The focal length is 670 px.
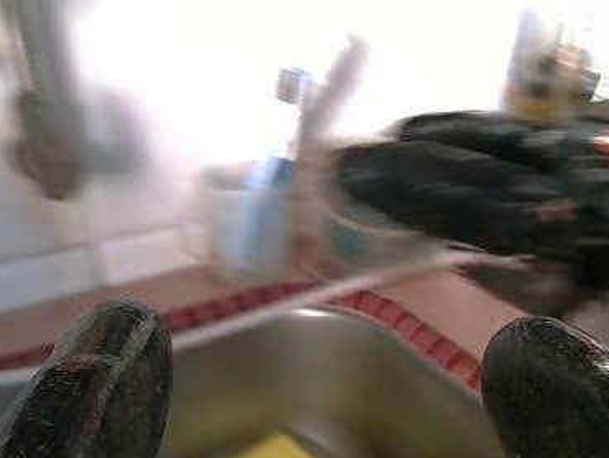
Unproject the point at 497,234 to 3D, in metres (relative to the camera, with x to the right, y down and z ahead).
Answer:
(0.059, 0.002, 0.206)

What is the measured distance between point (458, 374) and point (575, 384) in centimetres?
33.6

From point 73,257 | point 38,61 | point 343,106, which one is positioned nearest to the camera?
point 38,61

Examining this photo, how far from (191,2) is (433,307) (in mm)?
268

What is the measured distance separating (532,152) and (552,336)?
12.7cm

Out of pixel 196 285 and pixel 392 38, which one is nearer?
pixel 196 285

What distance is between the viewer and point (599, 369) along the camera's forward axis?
7.9cm

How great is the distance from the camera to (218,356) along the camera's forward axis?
0.457 m

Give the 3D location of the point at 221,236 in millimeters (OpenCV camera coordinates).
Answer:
(-60, 6, 477)

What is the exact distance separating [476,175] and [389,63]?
0.372 metres

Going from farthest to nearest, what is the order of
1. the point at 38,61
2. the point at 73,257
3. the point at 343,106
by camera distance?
the point at 343,106 > the point at 73,257 > the point at 38,61

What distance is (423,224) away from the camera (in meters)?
0.217

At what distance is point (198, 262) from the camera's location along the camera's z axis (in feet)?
1.703

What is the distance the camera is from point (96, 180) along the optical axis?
1.538 feet

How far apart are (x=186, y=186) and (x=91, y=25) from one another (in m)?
0.132

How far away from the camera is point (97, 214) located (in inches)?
18.80

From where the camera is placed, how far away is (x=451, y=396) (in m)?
0.404

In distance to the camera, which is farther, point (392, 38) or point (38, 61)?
point (392, 38)

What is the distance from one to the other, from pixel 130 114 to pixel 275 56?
11.9 cm

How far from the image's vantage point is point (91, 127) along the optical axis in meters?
0.455

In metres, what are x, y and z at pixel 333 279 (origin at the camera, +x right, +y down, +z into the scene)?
(0.021, 0.038, 0.492)

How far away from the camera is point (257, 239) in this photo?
0.479 m

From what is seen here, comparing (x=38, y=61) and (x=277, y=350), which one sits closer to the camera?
(x=38, y=61)
